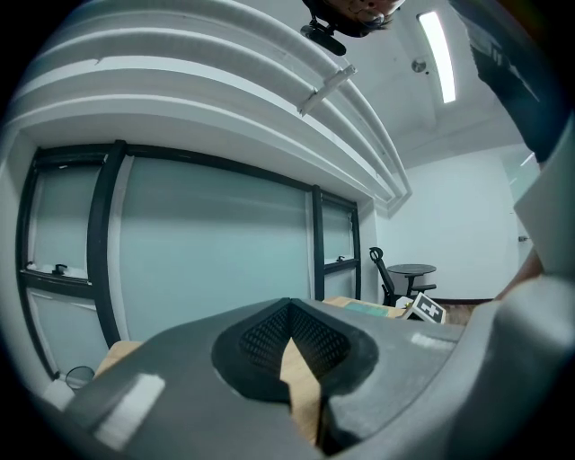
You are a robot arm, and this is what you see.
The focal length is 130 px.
> The surface at (398, 252) or the surface at (175, 211): which one is nearer the camera?
the surface at (175, 211)
> The surface at (202, 147) or the surface at (322, 172): which one is nearer the camera?
the surface at (202, 147)
> The surface at (356, 203) or the surface at (171, 207): which one is nearer the camera?
the surface at (171, 207)
> The surface at (349, 208) or the book located at (372, 309): which one is nearer the camera?
the book located at (372, 309)
> How far is the book located at (372, 309) away from the surface at (175, 211)? No need to be exact.
129 cm
> Let me check the distance from the surface at (202, 147) to the surface at (356, 203). No need to be exact.
191 cm
